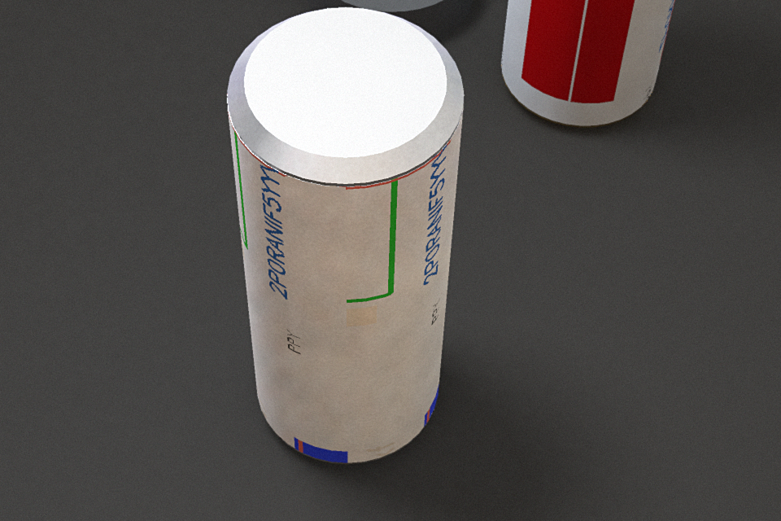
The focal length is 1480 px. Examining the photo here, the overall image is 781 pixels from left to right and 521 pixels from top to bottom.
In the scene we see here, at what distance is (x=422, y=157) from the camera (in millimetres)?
321

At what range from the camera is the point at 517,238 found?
47.2 centimetres

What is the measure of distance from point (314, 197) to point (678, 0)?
10.20 inches

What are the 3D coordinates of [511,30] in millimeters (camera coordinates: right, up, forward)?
(40, 75, 485)

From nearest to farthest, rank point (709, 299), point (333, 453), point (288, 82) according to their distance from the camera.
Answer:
point (288, 82) < point (333, 453) < point (709, 299)

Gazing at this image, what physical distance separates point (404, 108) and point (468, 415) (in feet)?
0.446

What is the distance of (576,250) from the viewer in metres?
0.469

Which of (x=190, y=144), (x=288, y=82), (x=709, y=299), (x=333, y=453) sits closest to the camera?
(x=288, y=82)

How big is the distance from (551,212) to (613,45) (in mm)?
57

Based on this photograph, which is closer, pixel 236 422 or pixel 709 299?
pixel 236 422

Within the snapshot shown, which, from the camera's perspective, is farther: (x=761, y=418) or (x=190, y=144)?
(x=190, y=144)

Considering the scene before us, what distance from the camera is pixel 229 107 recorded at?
328 mm

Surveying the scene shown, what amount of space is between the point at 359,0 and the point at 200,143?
0.243ft

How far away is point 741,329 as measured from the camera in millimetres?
453

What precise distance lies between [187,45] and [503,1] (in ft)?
0.376

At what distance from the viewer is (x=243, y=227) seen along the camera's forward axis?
1.169 feet

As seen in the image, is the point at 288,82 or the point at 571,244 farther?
the point at 571,244

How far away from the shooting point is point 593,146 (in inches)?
19.49

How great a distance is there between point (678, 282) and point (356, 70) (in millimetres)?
171

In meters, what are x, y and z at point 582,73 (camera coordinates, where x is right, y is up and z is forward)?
(0.061, 0.060, 0.474)

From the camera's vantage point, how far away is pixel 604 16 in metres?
0.453

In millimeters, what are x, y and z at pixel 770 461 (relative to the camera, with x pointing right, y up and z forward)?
(109, -58, 427)

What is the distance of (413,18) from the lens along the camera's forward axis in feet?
1.665
